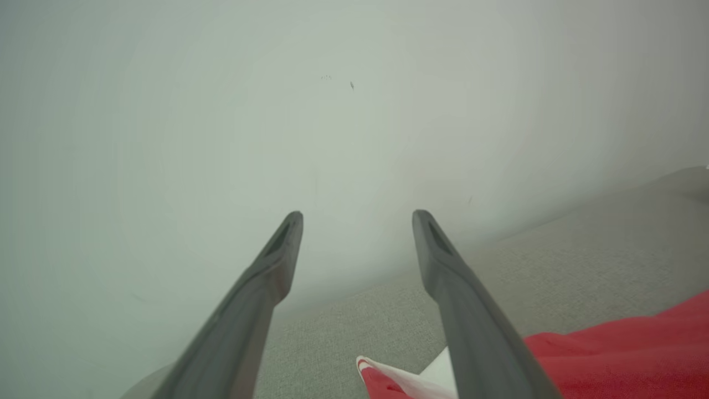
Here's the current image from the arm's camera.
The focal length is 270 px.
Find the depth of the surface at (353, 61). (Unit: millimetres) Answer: approx. 368 mm
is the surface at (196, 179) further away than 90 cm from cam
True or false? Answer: false
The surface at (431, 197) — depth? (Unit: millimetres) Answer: approx. 480 mm
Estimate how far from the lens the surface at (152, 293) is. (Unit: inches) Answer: approx. 16.7 in
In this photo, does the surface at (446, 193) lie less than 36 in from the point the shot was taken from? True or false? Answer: true
